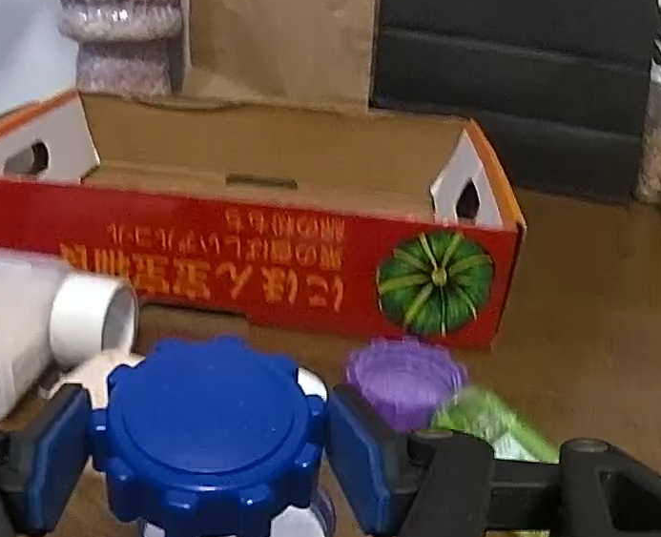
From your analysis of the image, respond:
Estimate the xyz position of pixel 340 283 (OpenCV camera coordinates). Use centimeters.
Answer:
(0.5, 0.8, 36.2)

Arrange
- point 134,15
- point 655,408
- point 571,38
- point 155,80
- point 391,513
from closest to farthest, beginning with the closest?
point 391,513 < point 655,408 < point 571,38 < point 134,15 < point 155,80

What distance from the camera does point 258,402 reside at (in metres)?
0.142

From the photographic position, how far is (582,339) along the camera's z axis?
0.397 m

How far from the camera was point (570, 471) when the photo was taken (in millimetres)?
88

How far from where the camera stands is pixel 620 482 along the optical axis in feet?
0.283

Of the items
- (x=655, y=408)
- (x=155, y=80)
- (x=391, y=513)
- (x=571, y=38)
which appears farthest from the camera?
(x=155, y=80)

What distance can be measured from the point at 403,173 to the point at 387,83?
11.8 centimetres

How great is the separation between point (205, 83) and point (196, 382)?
64.5cm

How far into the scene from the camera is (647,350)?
1.280 ft

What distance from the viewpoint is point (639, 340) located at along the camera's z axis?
1.312 ft

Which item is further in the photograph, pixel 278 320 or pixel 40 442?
pixel 278 320

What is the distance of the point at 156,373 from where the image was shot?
0.470 feet

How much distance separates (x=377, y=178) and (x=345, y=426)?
1.506 feet

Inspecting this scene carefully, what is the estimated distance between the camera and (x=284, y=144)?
0.568 meters

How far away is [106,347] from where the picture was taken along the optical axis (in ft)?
1.033

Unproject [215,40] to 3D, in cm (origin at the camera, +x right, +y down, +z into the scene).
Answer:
(-11.8, -24.2, 71.7)

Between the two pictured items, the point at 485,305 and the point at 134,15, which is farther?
the point at 134,15

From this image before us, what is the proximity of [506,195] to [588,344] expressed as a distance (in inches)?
3.92

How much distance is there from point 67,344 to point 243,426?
189 millimetres

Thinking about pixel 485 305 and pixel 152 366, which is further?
pixel 485 305

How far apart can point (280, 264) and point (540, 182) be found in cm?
36.7

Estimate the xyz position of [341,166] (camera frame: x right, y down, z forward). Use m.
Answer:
(0.010, -0.082, 0.571)
